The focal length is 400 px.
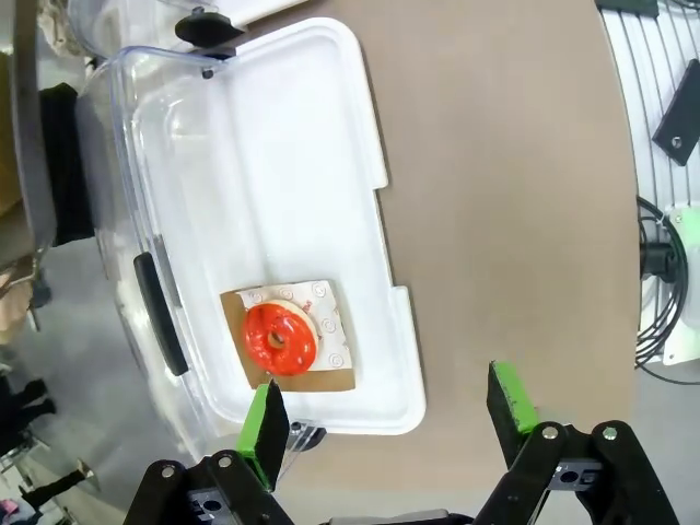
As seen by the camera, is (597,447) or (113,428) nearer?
(597,447)

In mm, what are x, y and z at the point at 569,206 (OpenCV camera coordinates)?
(211, -59, 337)

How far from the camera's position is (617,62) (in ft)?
1.27

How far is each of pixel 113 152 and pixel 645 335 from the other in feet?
2.15

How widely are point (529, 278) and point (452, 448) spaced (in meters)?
0.23

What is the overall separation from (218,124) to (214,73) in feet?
0.19

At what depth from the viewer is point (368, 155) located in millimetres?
358

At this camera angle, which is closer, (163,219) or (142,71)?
(142,71)

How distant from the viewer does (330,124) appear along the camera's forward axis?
0.38 metres

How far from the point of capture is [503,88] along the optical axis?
0.33 meters

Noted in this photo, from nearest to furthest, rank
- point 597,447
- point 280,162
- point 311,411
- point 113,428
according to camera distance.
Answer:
point 597,447 → point 280,162 → point 311,411 → point 113,428

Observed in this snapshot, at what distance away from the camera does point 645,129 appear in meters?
0.40

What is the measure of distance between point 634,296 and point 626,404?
137mm

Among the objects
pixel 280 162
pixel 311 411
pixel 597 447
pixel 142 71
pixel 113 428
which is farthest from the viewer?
pixel 113 428

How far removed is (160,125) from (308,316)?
0.30 metres

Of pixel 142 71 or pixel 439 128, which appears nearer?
pixel 142 71

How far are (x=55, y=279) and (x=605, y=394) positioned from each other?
2.66 m

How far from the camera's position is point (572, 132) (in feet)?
1.04

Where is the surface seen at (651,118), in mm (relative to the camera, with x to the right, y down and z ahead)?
(405, -200, 394)

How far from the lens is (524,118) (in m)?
0.33

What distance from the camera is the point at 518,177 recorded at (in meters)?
0.34

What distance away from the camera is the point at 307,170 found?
1.304ft

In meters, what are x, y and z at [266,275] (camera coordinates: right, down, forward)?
(-0.095, 0.008, 0.449)
